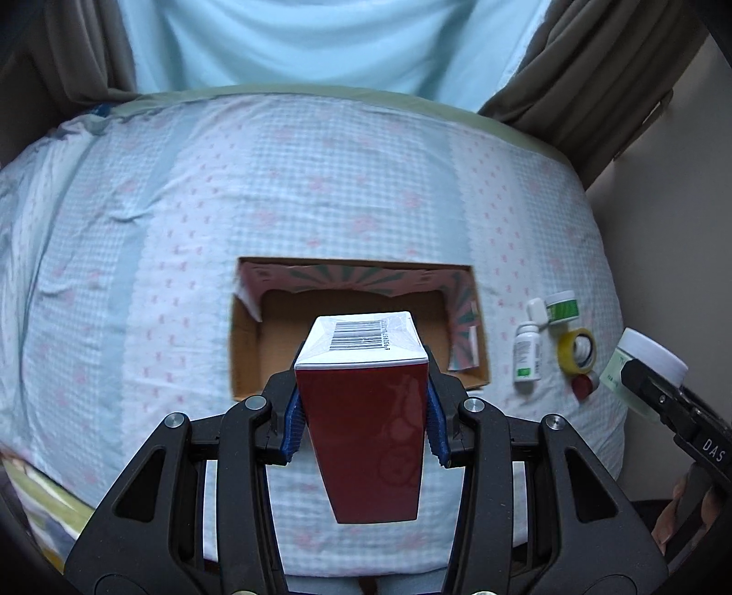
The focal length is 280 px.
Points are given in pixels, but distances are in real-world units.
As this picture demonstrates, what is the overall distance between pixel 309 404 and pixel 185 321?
1.254 feet

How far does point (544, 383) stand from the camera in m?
0.425

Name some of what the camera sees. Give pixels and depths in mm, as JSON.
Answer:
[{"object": "open cardboard box", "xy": [247, 347], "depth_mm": 324}, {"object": "tall red box", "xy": [366, 420], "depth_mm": 80}, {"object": "small green jar", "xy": [564, 308], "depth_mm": 424}, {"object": "white case", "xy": [536, 311], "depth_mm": 458}, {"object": "red tin", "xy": [585, 384], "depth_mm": 398}, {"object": "white bottle", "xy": [526, 351], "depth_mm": 407}]

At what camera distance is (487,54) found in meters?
0.609

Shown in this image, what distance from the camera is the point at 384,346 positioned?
0.088 meters

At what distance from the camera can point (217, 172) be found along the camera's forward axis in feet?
1.489

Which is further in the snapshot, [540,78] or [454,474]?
[540,78]

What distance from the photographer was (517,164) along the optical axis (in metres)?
0.592

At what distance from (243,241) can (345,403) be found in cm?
40.5

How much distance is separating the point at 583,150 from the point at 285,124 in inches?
37.32

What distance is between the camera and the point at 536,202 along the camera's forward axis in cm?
56.2

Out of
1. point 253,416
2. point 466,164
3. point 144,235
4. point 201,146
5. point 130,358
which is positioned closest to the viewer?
point 253,416

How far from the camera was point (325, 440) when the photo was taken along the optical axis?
0.270ft

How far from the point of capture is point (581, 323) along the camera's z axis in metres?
0.477

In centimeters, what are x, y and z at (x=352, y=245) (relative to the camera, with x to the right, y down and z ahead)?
(-2.2, -5.7, 45.0)

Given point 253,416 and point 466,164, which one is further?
point 466,164

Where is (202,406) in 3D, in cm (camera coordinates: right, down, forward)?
(-23.6, 18.2, 32.7)

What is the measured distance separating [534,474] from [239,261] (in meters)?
0.335
